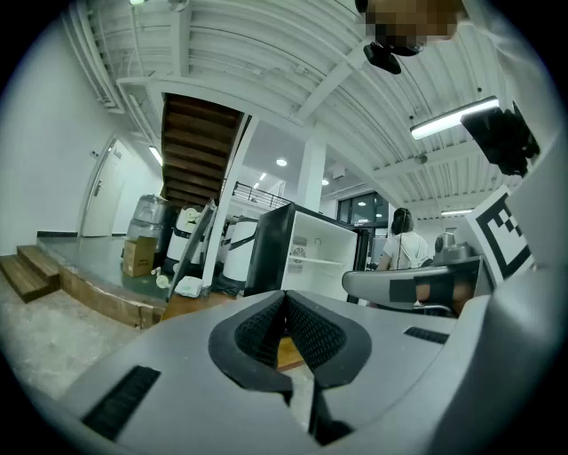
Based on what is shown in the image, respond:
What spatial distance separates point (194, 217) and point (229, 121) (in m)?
2.250

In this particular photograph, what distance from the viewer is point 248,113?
6.578 feet

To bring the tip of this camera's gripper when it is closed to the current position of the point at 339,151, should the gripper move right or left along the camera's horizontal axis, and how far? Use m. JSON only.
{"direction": "right", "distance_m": 1.152}

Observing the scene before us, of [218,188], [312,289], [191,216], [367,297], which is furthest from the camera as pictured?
[218,188]

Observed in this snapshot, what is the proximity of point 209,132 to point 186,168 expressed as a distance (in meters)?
1.063

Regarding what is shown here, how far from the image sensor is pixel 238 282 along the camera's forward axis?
6.017ft

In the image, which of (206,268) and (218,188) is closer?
(206,268)

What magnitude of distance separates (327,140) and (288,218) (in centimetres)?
260.0

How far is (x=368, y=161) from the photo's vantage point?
298.6cm

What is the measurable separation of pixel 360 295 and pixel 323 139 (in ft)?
9.862

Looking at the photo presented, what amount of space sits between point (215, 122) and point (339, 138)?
9.030ft

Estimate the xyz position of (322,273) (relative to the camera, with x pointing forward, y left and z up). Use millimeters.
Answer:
(853, -246, -307)

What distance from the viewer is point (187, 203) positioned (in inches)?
130.54

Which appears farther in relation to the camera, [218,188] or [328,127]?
[218,188]

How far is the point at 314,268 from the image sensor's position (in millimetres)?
830

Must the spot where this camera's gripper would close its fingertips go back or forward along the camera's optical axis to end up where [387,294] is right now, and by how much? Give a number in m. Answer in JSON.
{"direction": "back", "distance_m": 0.025}

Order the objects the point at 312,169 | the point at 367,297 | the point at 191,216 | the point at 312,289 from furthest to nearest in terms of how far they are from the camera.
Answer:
the point at 312,169 > the point at 191,216 > the point at 312,289 > the point at 367,297

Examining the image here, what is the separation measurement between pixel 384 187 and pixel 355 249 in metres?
3.793

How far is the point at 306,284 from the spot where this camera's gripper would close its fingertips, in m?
0.765

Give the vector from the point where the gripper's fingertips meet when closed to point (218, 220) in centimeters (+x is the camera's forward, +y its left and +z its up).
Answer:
(163.7, 93.7, 14.4)

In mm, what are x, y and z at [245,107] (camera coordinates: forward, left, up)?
(1889, 725, 2149)

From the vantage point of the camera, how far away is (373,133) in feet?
7.076

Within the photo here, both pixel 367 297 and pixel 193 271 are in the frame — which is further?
pixel 193 271

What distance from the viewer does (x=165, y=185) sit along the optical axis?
114.79 inches

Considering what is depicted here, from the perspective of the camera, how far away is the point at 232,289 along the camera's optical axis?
0.940m

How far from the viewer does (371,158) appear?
9.432ft

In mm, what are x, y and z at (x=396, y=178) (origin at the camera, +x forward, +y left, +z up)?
(3112, -3196, 1425)
